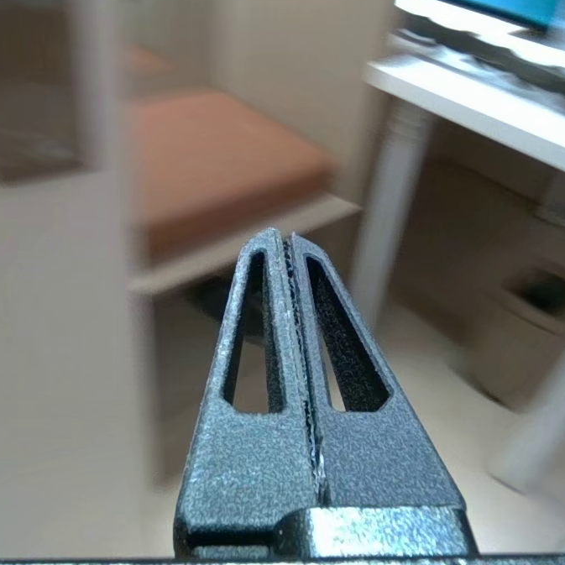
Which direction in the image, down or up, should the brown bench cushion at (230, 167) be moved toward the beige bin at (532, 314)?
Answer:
down
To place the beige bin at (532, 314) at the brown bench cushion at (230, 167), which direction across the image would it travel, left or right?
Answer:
left
